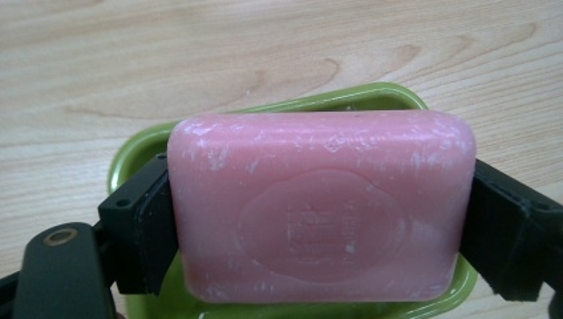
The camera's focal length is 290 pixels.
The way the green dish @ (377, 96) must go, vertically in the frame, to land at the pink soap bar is down.
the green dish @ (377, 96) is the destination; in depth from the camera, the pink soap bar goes farther
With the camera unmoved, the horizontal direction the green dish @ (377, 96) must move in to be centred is left.
